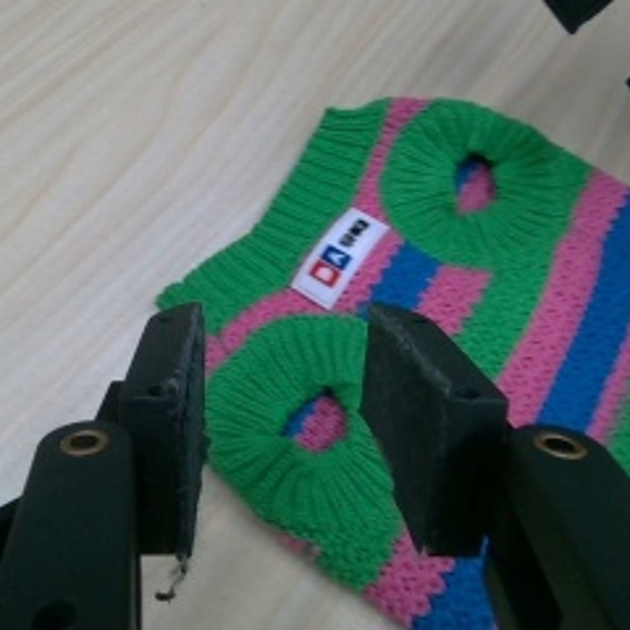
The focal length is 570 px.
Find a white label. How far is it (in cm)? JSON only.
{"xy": [342, 250], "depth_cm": 18.3}
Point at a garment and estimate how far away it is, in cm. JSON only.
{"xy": [442, 216], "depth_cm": 19.1}
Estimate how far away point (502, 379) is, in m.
0.165
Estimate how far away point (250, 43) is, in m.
0.232
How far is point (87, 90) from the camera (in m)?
0.218
